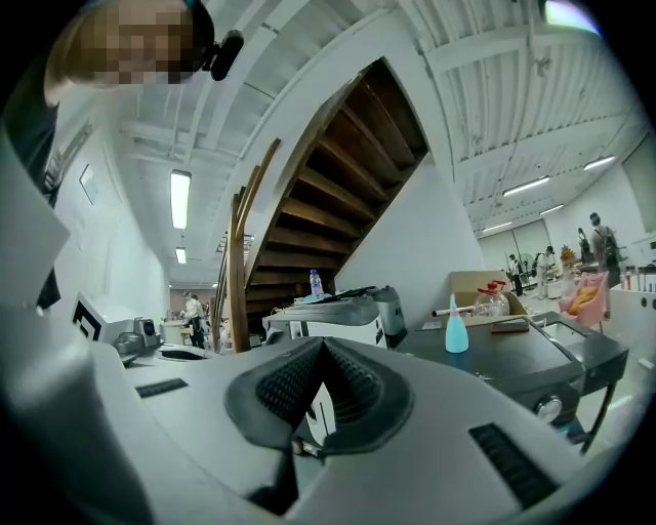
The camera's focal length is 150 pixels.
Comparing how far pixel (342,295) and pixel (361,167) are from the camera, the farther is pixel (361,167).
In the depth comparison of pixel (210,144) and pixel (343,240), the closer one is pixel (210,144).
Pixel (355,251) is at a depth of 2.10 meters.
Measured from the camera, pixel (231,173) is 1.53 meters away.
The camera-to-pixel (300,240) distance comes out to 1.51 meters.
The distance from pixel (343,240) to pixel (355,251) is 0.23 meters.
